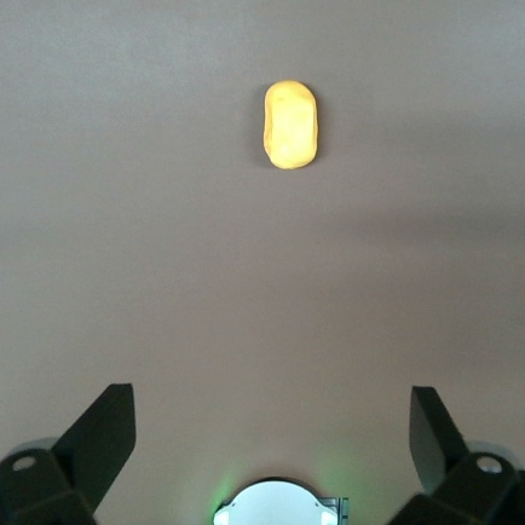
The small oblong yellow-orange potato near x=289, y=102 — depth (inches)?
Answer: About 18.6 in.
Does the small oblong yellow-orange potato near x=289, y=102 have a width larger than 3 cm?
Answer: Yes
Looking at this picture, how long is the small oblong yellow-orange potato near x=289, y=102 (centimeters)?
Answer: I make the small oblong yellow-orange potato near x=289, y=102 about 9.0 cm.
